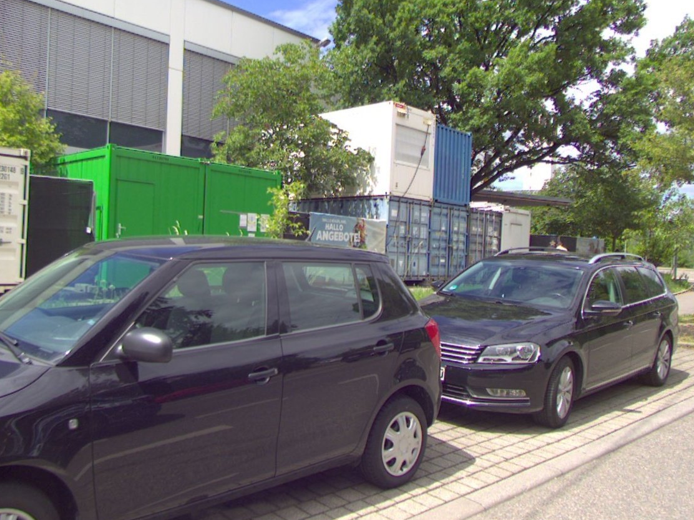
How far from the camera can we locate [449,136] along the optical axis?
21844 millimetres

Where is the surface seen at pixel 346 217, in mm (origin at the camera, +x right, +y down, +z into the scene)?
(-69, -1167, 17783)

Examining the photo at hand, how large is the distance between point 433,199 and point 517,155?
1396 centimetres

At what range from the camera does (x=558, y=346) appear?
217 inches

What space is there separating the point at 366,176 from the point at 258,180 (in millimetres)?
5614

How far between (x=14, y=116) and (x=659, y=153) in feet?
43.2

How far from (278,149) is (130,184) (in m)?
4.88

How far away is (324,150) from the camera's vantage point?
1721cm

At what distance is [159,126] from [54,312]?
2116 cm

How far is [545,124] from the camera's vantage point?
101 ft

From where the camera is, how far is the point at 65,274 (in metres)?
3.62

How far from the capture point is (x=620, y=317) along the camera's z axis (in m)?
6.66

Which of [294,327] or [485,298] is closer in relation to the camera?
[294,327]

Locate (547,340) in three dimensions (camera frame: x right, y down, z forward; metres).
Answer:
(1.64, 0.64, 5.44)

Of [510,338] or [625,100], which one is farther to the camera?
[625,100]

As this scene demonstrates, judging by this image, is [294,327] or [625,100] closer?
[294,327]

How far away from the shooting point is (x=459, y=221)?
891 inches

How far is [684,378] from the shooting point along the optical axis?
8099mm

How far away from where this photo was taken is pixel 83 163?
1276 cm

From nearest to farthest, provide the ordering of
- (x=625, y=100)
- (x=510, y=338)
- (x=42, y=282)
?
(x=42, y=282) → (x=510, y=338) → (x=625, y=100)

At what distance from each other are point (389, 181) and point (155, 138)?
386 inches

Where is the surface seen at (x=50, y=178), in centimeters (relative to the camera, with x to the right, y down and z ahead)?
(-580, -154, 1147)

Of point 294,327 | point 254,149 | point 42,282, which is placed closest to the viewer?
point 42,282
